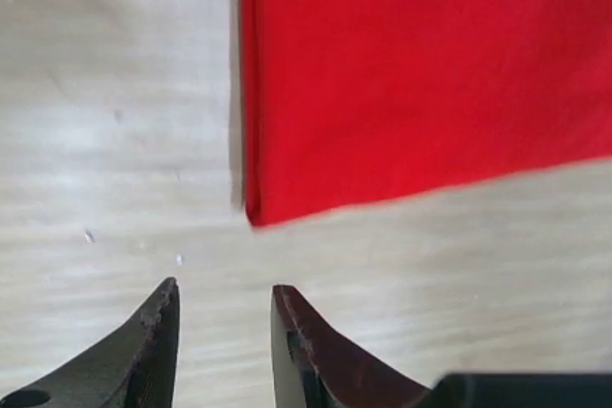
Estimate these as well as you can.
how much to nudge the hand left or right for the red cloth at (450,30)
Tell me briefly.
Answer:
Should be 0.095m right.
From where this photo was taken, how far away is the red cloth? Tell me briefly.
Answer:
Around 0.241m.
